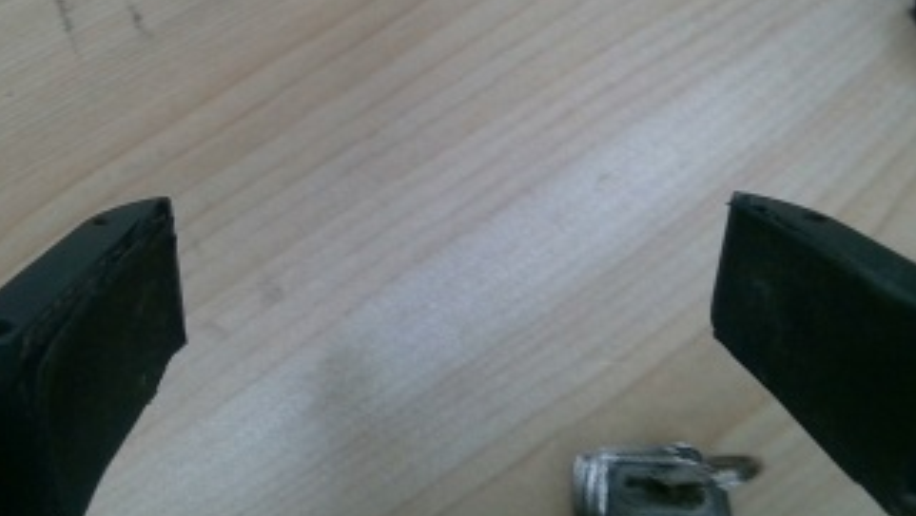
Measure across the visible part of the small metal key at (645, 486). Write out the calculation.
True size ≈ 3.2 cm
Edges: (572, 486), (734, 486)
Size in the image = 734 - 572 = 162 px
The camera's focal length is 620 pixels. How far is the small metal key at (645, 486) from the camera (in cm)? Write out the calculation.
Distance = focal length · true size / size in the image = 620 · 3.2 / 162 = 12.2 cm
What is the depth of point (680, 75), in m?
0.157
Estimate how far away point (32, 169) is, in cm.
17.5
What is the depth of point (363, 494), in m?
0.131
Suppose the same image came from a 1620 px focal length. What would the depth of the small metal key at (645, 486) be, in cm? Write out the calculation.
Distance = focal length · true size / size in the image = 1620 · 3.2 / 162 = 32.0 cm
